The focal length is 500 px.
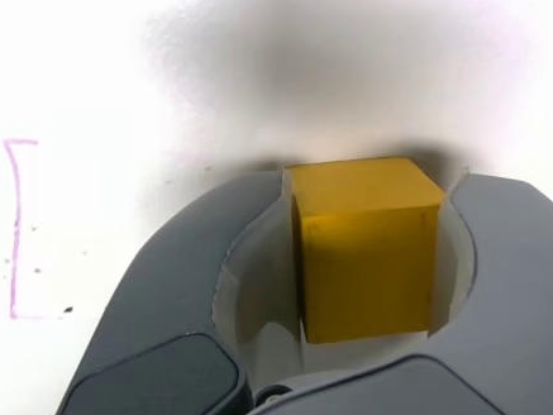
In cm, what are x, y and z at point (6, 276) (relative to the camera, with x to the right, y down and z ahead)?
(-8.5, 2.2, 15.8)

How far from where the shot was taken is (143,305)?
82 millimetres

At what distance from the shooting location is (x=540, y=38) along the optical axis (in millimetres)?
148

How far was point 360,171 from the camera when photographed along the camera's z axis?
0.465ft

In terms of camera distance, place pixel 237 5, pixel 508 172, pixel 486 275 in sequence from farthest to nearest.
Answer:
pixel 508 172, pixel 237 5, pixel 486 275

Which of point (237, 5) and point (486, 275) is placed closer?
point (486, 275)

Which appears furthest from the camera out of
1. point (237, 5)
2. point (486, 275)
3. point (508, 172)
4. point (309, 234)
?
point (508, 172)

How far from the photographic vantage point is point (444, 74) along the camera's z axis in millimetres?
149

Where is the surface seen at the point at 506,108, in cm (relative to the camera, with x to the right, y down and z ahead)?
(7.3, -3.2, 15.5)

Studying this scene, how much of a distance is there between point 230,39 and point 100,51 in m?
0.035

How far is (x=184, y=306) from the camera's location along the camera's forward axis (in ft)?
0.264

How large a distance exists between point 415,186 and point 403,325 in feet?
0.117

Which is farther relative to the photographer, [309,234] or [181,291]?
[309,234]

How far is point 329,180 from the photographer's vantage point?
0.446ft

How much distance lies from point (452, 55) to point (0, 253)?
0.494 ft

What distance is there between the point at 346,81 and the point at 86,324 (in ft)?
0.382

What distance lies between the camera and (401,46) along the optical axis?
0.144 meters

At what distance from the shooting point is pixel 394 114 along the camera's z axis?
15.2 centimetres

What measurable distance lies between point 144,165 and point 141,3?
0.045 meters

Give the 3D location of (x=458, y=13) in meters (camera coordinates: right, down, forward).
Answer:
(0.053, -0.056, 0.142)

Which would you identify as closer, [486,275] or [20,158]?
[486,275]

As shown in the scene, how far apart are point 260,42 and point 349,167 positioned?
1.73 inches

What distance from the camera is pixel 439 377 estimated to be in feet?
0.195
